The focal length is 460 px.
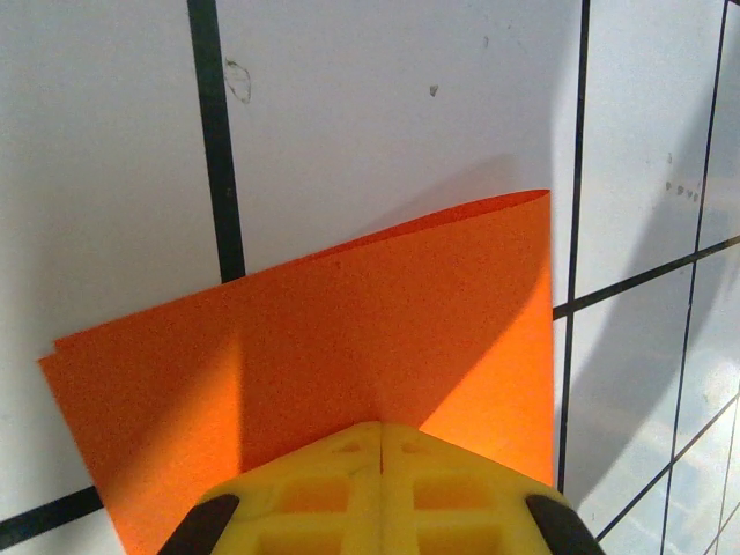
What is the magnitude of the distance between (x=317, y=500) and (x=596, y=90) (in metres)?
0.124

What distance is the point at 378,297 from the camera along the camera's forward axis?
8.5cm

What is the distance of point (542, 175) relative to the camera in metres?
0.115

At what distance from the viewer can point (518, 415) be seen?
4.67 inches

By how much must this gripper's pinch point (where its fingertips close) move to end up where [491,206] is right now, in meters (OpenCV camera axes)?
(0.026, -0.051, 0.008)

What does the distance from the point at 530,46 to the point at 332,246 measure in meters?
0.069

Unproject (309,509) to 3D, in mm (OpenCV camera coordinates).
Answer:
(-9, 36, 72)

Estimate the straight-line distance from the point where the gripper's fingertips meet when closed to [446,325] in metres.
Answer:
0.029

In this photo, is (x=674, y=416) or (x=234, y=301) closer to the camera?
(x=234, y=301)

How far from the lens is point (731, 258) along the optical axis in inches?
8.77

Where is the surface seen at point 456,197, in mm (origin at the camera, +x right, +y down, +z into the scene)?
(19, -18, 97)

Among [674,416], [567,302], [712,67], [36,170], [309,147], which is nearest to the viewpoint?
[36,170]

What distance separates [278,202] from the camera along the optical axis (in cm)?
7.3

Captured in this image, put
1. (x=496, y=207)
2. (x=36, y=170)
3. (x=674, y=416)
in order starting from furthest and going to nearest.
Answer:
1. (x=674, y=416)
2. (x=496, y=207)
3. (x=36, y=170)

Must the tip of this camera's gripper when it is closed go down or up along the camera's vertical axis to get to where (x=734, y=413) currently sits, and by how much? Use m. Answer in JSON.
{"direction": "down", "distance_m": 0.047}

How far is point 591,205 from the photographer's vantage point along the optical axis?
0.435ft

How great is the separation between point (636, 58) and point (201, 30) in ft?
0.429

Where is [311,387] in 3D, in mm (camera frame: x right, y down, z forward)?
(-10, 19, 80)

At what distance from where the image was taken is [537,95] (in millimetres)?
109

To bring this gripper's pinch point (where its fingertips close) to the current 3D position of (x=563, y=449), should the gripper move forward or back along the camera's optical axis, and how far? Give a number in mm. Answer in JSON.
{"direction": "forward", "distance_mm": 52}

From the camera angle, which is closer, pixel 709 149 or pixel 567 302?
pixel 567 302

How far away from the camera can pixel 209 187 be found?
0.217ft

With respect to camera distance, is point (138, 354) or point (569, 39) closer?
point (138, 354)

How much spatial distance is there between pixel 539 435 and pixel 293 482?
0.082m

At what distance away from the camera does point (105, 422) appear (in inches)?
2.41

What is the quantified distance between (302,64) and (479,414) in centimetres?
8.4

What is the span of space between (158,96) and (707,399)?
28.2 centimetres
